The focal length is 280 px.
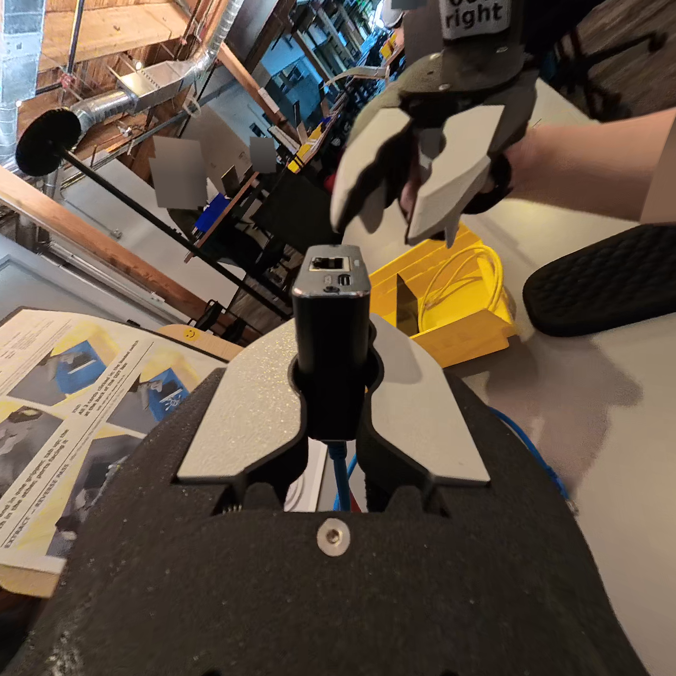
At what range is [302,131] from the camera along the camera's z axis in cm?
411.0

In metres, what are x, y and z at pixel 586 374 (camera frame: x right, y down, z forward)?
(0.274, 0.040, 0.313)

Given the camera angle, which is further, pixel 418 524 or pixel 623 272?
pixel 623 272

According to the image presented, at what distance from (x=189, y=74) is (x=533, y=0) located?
5.23m

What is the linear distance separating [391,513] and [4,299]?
4548mm

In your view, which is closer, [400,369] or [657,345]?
[400,369]

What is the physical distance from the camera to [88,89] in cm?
362.6

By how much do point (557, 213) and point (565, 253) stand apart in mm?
101

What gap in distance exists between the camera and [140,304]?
4.28 metres

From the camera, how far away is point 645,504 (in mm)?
235

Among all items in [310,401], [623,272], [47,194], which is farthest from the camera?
[47,194]

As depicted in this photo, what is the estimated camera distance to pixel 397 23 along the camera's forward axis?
2.79 meters

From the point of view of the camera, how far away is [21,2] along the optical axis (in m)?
1.71

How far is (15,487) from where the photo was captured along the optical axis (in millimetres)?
303

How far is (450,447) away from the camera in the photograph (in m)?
0.07

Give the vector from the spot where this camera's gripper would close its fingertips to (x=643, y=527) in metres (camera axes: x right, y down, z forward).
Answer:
(0.247, 0.161, 0.084)

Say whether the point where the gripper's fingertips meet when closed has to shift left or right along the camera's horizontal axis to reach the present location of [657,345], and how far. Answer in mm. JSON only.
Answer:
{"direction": "right", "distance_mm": 323}

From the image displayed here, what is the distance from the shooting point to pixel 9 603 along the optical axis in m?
1.70

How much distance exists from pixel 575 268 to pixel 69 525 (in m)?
0.67

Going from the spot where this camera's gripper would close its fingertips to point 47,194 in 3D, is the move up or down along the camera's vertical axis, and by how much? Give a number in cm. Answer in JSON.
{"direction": "up", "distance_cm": 151.6}

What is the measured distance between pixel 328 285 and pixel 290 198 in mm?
1660

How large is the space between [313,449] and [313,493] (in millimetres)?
79

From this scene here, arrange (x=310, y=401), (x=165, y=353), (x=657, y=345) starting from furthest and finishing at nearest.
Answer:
(x=165, y=353), (x=657, y=345), (x=310, y=401)

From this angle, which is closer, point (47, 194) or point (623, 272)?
point (623, 272)

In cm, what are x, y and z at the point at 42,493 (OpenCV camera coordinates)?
(-32.1, 16.9, 30.8)

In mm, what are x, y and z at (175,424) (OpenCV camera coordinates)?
(-42, 22, 74)

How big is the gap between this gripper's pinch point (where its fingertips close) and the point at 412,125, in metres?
0.13
